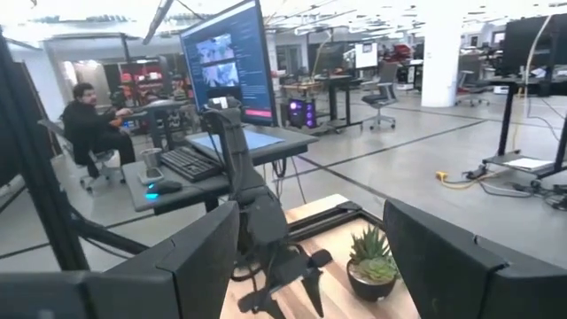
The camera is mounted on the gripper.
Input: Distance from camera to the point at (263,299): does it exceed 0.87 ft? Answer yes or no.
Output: yes
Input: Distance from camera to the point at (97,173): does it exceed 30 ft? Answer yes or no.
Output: no
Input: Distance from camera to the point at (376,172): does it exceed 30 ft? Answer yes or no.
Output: no
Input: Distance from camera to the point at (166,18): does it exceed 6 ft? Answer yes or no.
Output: yes
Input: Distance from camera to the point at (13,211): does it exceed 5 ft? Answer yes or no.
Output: yes
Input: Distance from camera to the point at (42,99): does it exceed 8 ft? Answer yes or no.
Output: yes
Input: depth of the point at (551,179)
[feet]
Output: about 9.2 ft
